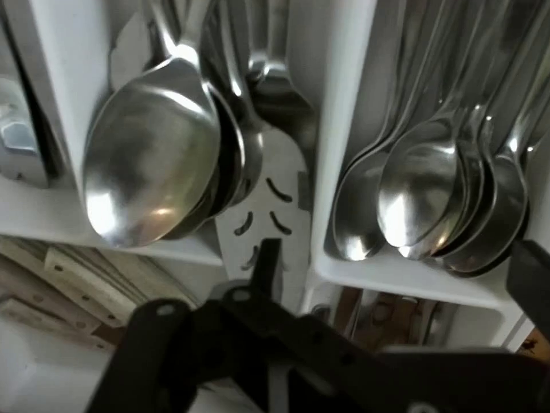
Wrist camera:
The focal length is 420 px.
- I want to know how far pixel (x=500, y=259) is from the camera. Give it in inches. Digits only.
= 8.2
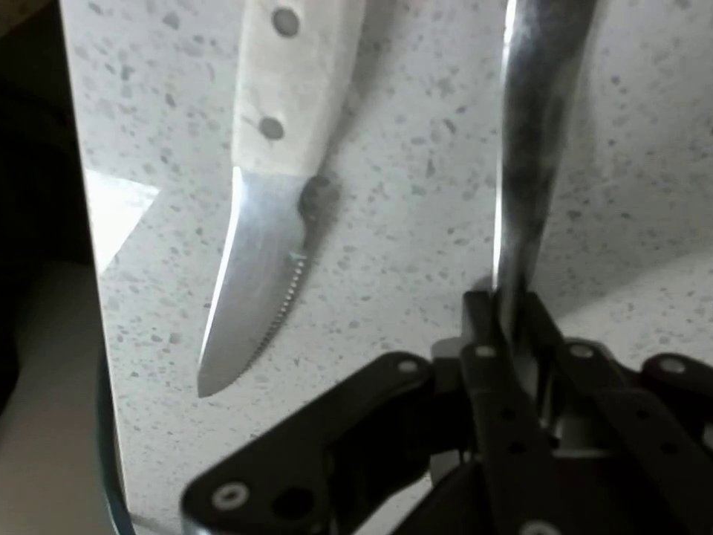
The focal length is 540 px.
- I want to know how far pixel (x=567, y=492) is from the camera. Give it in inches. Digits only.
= 3.3
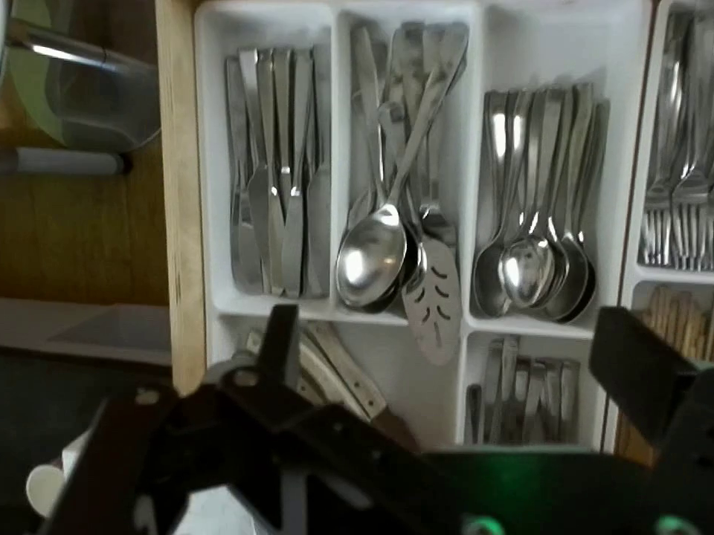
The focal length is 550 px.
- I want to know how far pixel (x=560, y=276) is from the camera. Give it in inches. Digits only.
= 18.2
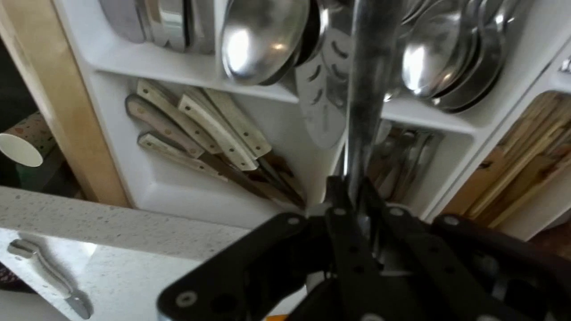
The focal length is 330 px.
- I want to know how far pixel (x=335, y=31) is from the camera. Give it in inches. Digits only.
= 9.9
